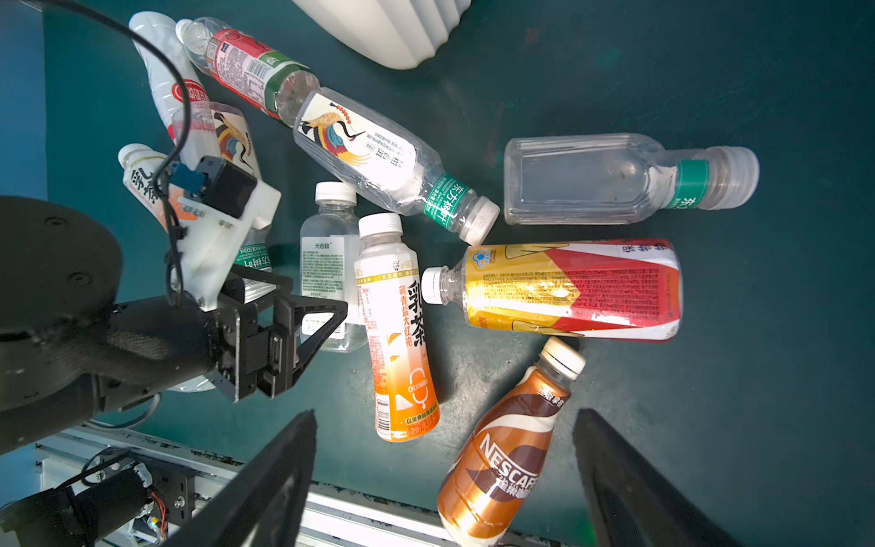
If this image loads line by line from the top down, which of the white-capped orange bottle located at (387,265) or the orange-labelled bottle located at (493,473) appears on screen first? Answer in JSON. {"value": "the white-capped orange bottle"}
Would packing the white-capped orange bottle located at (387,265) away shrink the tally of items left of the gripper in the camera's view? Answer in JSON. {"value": "yes"}
